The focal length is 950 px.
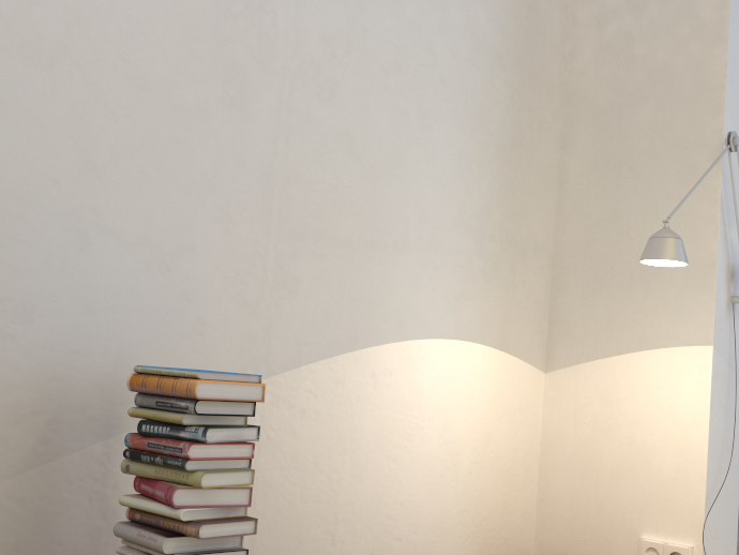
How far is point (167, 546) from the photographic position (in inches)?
79.2

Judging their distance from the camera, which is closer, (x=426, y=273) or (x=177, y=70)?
(x=177, y=70)

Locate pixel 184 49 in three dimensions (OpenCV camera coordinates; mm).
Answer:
(-494, -609, 2571)

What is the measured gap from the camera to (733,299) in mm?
3637

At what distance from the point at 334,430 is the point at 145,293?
2.73 ft

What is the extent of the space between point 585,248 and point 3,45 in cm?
247

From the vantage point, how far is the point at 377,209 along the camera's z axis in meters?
3.16

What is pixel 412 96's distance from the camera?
130 inches

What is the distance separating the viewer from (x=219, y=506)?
2079 millimetres

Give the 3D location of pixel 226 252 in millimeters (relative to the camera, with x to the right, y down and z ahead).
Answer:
(-400, -70, 2672)

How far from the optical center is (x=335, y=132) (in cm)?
301

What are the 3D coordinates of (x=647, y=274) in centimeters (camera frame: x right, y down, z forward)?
(109, -1, 371)

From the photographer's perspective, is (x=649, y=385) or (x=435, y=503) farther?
(x=649, y=385)

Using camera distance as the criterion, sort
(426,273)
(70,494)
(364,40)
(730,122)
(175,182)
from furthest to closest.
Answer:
(730,122), (426,273), (364,40), (175,182), (70,494)

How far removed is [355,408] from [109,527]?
94 cm

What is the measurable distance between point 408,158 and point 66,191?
132 centimetres

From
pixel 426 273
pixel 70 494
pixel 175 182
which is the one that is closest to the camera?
pixel 70 494

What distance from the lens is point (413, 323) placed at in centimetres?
330

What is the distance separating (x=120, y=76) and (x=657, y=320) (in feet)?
7.37

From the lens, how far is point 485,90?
3.64 m

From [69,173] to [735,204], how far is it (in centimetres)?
245

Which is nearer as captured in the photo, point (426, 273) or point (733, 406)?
point (426, 273)

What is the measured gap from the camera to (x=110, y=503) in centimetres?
239
